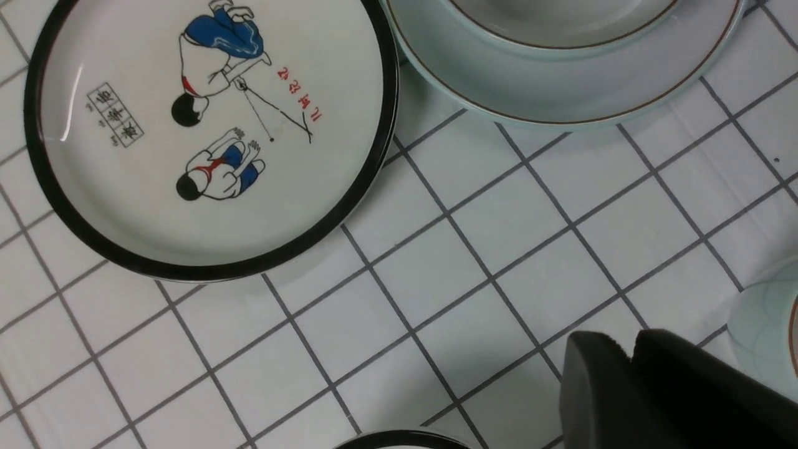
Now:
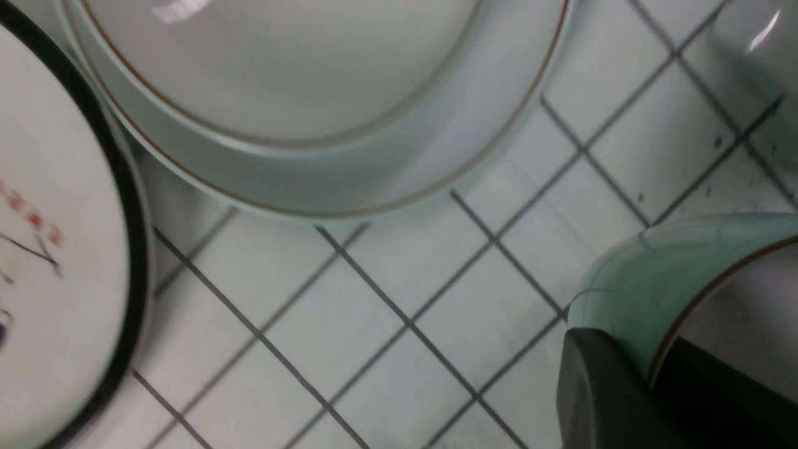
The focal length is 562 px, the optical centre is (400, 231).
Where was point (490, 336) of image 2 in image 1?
[638, 252]
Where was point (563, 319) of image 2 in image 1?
[704, 243]
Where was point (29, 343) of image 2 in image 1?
[276, 187]
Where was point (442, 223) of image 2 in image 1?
[611, 153]
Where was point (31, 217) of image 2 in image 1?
[302, 99]
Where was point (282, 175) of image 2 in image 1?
[498, 89]
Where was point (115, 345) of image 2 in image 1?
[345, 196]
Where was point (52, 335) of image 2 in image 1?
[295, 183]
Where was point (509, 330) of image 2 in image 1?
[654, 250]
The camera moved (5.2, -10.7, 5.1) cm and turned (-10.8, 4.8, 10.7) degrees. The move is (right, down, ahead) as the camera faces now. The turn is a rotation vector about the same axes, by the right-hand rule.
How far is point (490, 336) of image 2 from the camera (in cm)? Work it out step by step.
Match in image 1: (638, 252)
Lens distortion: small
Corrected for the turn = (638, 252) rotated by (10.8, -4.8, -10.7) degrees = (578, 107)
Shift in y = 107 - 336 = -229 px
Pixels from centre = 107 - 231 = -124 px
Depth = (focal length · move down - pixels from centre · move ahead) / shift = (562 · (-10.7) - (-124) · 5.1) / (-229) = (-6013.4 - (-632.4)) / (-229) = -5381 / (-229) = 23.5 cm
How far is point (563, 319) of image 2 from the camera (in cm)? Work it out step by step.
Match in image 1: (704, 243)
Lens distortion: small
Corrected for the turn = (704, 243) rotated by (10.8, -4.8, -10.7) degrees = (639, 87)
Shift in y = 87 - 319 = -232 px
Pixels from centre = 87 - 231 = -144 px
Depth = (focal length · move down - pixels from centre · move ahead) / shift = (562 · (-10.7) - (-144) · 5.1) / (-232) = (-6013.4 - (-734.4)) / (-232) = -5279 / (-232) = 22.8 cm
